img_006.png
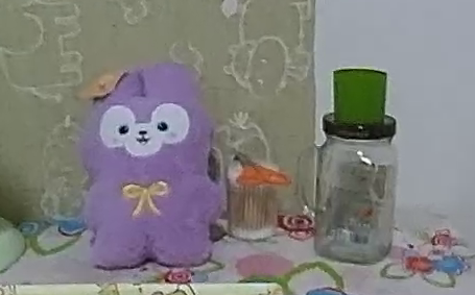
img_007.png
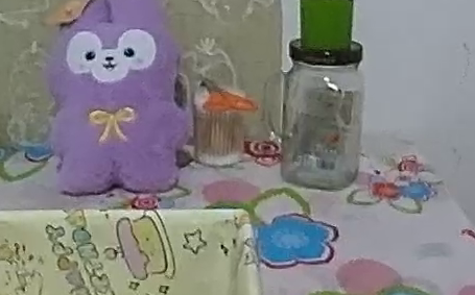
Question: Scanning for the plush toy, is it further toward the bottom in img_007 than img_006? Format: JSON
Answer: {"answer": "no"}

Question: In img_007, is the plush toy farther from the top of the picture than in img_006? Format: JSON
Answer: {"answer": "no"}

